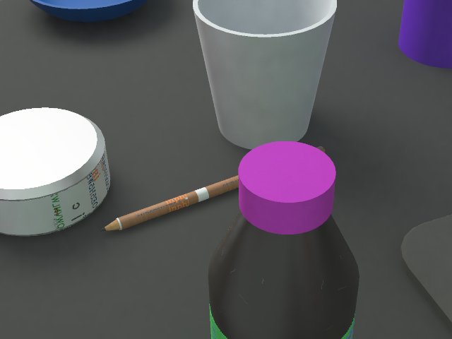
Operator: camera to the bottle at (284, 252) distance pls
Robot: 9 in.
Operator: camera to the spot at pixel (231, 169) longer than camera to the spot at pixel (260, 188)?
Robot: Yep.
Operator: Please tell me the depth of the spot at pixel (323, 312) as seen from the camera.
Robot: 10 in.
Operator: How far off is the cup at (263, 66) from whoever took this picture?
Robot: 17 in.
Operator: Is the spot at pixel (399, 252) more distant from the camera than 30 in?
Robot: Nope.
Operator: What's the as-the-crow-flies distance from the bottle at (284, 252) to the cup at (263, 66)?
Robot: 8 in.
